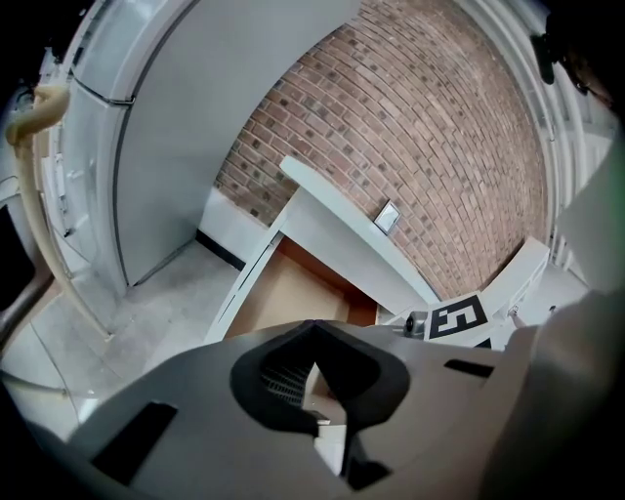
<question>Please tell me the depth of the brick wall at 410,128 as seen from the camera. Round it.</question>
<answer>50 cm.</answer>
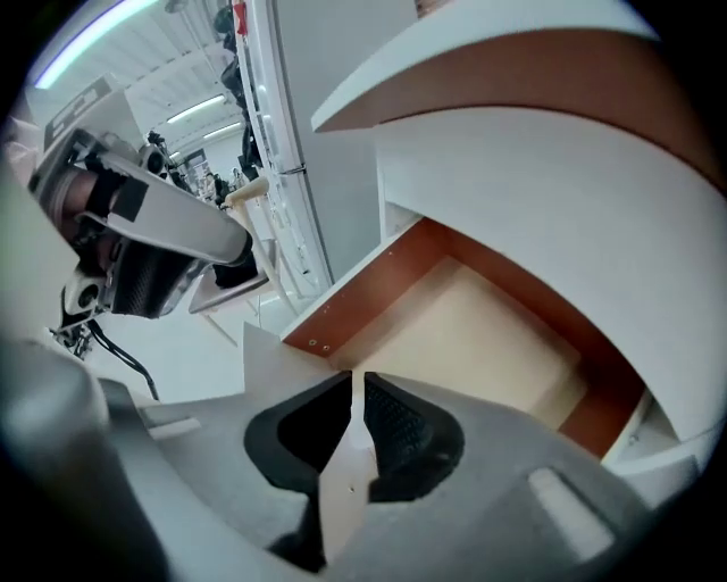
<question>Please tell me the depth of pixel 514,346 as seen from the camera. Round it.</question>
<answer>16 cm.</answer>
